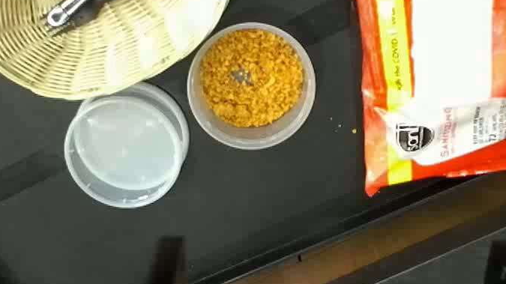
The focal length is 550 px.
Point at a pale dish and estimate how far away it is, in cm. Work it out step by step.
Location: (128, 146)
Opposite edges: (67, 168), (188, 130)
Span in pixels = √((188 − 67)² + (168 − 130)²) = 127 px
Real span ≈ 13.4 cm
Distance = focal length × real span ÷ span in pixels = 550 × 13.4 ÷ 127 = 58.0 cm
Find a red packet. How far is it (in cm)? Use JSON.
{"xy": [450, 57], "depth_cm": 46.8}
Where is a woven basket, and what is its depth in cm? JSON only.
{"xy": [146, 42], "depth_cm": 50.7}
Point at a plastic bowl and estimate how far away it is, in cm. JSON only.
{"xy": [250, 140], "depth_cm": 53.2}
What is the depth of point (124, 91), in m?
0.54
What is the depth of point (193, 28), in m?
0.48
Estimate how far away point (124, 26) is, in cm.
51.8
